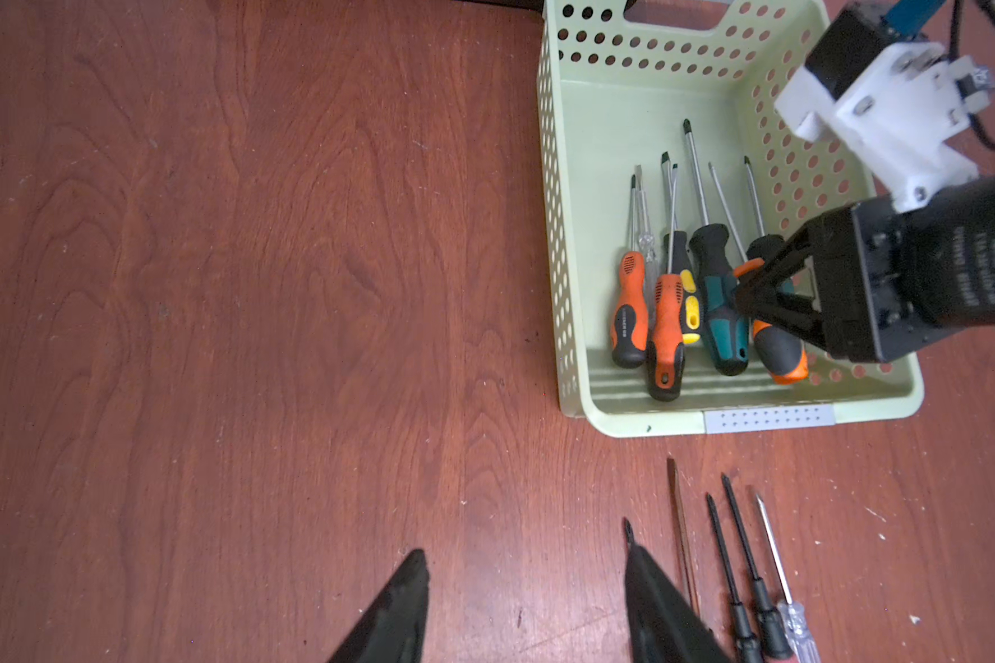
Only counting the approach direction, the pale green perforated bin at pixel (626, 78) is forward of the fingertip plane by 33.2 cm.
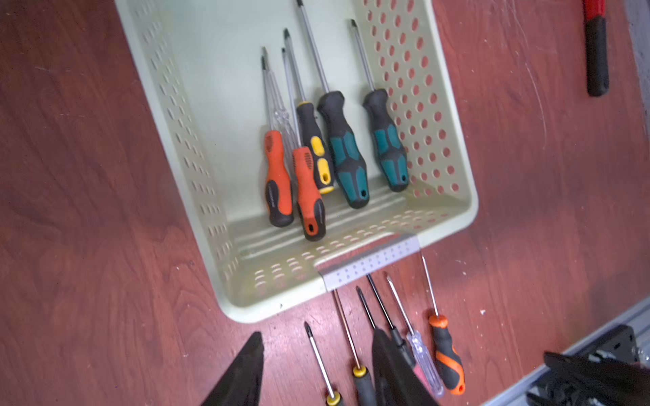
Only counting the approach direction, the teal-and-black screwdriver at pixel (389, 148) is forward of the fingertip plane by 16.9 cm.
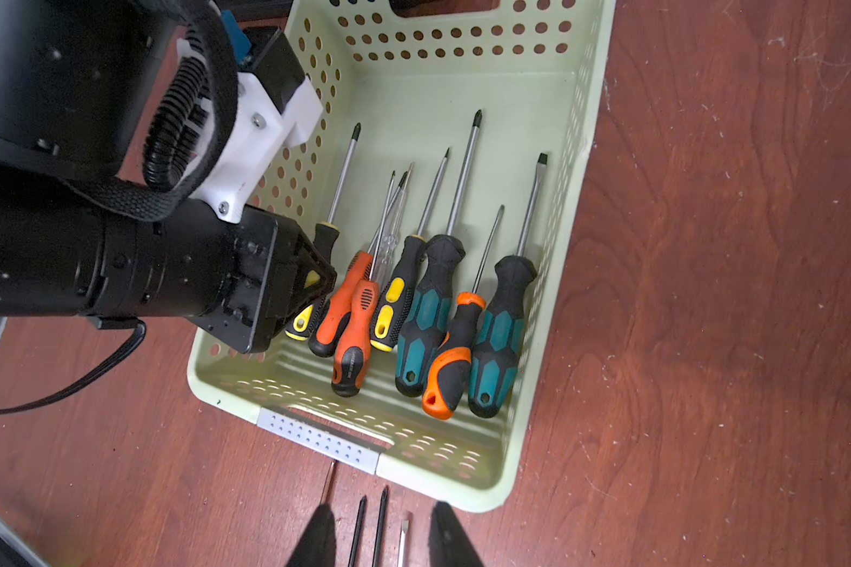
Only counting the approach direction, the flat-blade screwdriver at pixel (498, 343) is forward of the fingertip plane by 13.9 cm.
